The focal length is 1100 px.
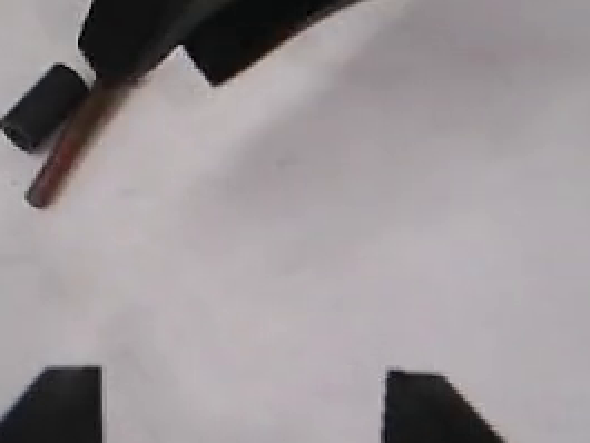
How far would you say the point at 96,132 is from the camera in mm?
418

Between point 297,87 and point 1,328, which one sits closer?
point 1,328

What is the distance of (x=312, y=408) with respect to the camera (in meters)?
0.377

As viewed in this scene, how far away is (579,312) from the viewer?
1.301 feet

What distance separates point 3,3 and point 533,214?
0.227 meters

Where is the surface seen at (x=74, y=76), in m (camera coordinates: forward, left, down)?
(0.412, 0.084, -0.055)

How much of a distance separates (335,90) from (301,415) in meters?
0.131

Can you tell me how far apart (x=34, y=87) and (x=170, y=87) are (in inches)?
2.09

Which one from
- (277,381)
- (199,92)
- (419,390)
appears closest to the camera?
(419,390)

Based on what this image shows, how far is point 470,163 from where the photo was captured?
421 millimetres

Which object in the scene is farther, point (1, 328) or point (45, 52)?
point (45, 52)

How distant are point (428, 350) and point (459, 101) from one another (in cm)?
10.4

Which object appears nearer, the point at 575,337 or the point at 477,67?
the point at 575,337

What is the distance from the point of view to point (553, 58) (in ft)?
1.453

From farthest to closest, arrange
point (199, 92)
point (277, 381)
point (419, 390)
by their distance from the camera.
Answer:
point (199, 92)
point (277, 381)
point (419, 390)

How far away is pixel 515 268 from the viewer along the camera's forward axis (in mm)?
403

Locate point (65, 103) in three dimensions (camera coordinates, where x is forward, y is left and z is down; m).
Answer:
(0.408, 0.086, -0.044)

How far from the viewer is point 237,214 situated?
0.407 metres

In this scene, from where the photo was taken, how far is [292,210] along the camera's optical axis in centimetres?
40.8

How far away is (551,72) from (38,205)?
207mm

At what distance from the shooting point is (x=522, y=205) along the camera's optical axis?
414 mm

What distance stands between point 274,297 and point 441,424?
0.952 feet

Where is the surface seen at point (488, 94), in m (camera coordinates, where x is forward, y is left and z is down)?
(0.434, -0.076, -0.050)
